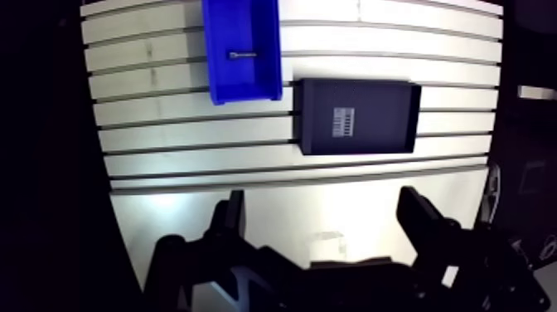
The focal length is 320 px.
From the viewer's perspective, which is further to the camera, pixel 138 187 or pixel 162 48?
pixel 138 187

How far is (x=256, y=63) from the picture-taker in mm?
490

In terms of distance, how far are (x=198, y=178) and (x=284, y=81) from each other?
229 mm

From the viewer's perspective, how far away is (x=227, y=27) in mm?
465

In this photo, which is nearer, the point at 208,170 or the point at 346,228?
the point at 208,170

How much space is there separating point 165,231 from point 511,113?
2036 mm

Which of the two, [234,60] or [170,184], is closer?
[234,60]

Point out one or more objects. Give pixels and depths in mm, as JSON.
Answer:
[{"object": "bin", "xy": [244, 86], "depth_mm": 496}, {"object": "bolt", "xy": [243, 55], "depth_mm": 475}, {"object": "tray", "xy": [386, 116], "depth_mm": 532}]

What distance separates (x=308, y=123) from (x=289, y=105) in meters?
0.04

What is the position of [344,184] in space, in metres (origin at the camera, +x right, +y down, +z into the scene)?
(0.144, 0.047, 0.576)

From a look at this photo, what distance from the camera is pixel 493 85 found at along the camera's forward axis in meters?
0.53

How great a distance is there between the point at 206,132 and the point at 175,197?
0.446 feet

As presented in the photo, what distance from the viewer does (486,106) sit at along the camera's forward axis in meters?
0.54

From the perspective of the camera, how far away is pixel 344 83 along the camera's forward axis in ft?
1.66

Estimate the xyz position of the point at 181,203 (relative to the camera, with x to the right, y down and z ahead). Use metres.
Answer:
(-0.156, 0.082, 0.571)

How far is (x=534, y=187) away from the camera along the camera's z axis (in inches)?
69.99

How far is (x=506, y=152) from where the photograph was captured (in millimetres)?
1648

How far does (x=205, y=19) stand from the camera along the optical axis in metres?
0.40
